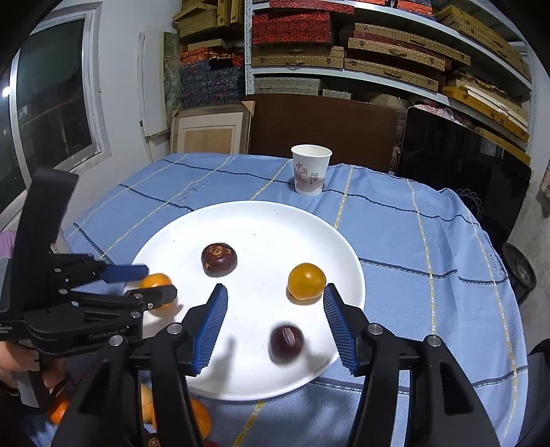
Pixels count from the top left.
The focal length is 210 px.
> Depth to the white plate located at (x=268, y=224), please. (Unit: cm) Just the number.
29.7
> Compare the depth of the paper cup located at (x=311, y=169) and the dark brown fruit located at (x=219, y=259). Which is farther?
paper cup
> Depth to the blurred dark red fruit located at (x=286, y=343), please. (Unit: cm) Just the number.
15.3
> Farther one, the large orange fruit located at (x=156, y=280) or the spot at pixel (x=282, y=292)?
spot at pixel (x=282, y=292)
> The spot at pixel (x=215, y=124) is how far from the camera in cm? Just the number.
118.0
